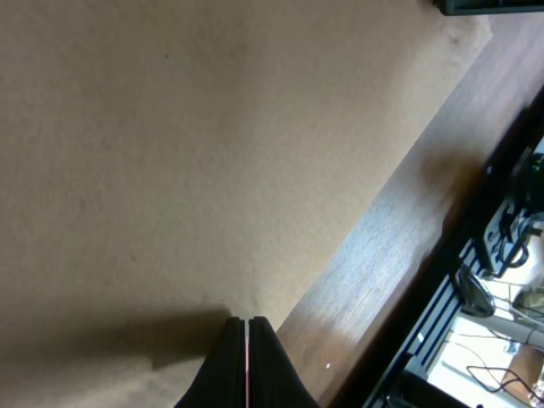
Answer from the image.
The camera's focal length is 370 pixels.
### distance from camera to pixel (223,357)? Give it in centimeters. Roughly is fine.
Roughly 7 cm.

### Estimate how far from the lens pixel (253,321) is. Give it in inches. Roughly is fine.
Roughly 3 in.

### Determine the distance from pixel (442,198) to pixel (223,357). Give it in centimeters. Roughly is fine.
Roughly 33 cm.

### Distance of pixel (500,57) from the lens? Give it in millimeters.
Roughly 372 mm.

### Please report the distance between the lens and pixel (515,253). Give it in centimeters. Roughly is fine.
Roughly 40 cm.

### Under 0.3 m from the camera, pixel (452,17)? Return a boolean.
True

